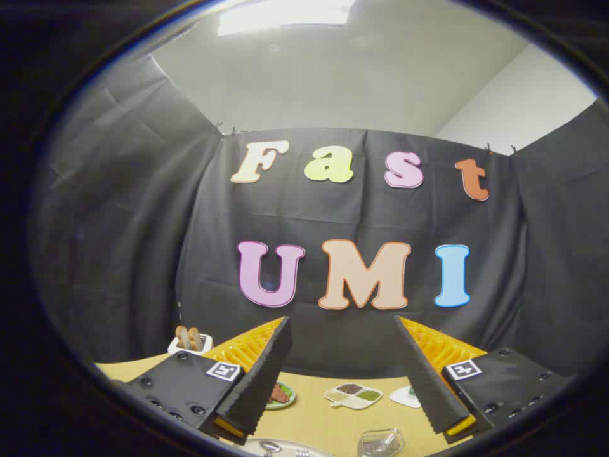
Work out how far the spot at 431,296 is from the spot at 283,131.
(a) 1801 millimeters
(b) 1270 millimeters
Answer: (b) 1270 millimeters
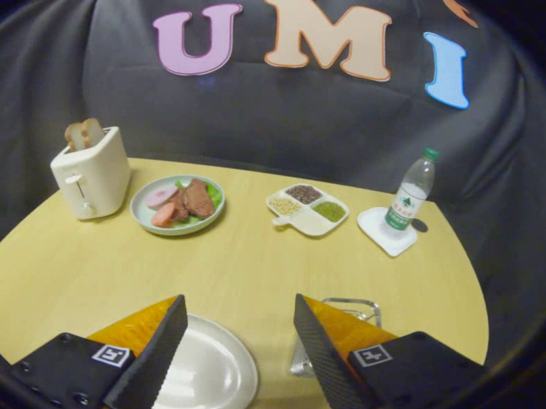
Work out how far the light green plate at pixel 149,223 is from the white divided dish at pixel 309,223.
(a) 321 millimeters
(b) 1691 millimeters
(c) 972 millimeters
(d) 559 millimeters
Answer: (a) 321 millimeters
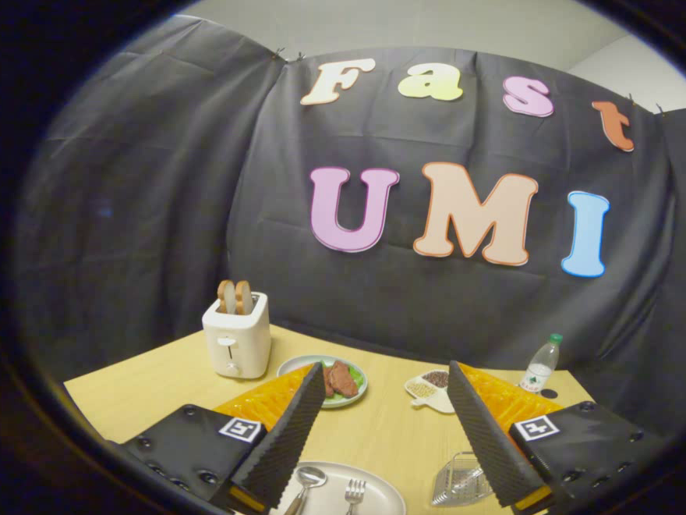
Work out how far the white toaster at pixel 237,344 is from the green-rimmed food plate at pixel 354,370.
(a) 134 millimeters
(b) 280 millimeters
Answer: (b) 280 millimeters
